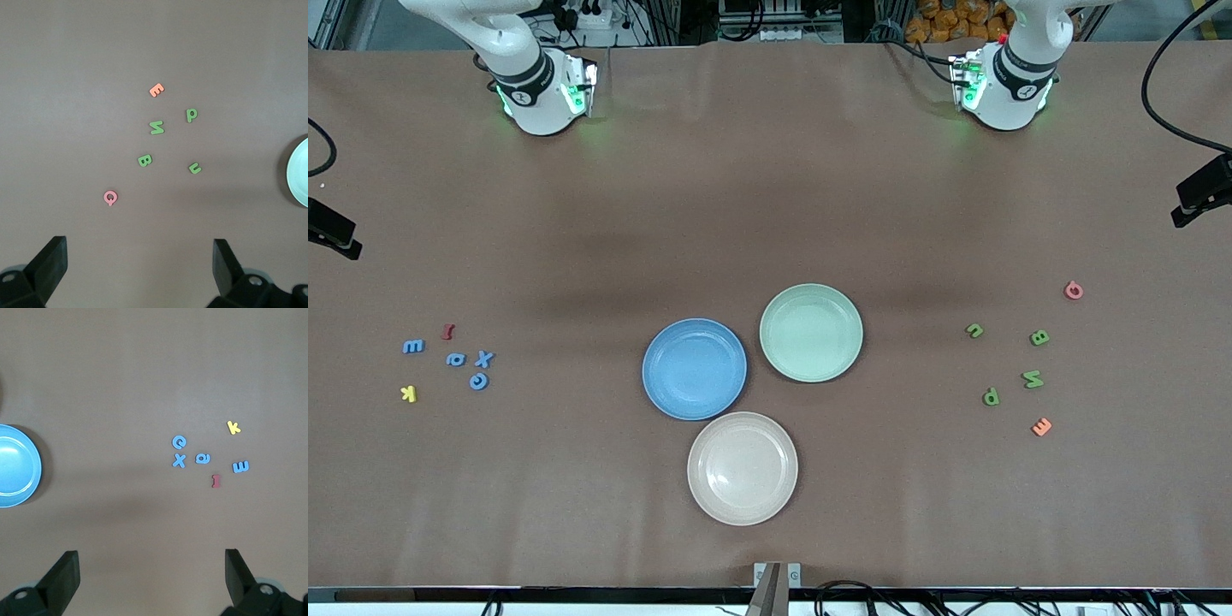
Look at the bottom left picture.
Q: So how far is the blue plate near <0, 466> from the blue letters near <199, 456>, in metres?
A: The distance is about 0.479 metres.
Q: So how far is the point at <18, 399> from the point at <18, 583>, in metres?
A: The distance is about 0.465 metres.
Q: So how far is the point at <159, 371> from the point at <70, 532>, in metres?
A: The distance is about 0.448 metres.
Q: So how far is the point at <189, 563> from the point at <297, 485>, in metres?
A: The distance is about 0.331 metres.
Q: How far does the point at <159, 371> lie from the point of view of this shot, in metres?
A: Maybe 0.579 metres.
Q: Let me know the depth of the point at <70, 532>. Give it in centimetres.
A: It's about 63.0 centimetres away.
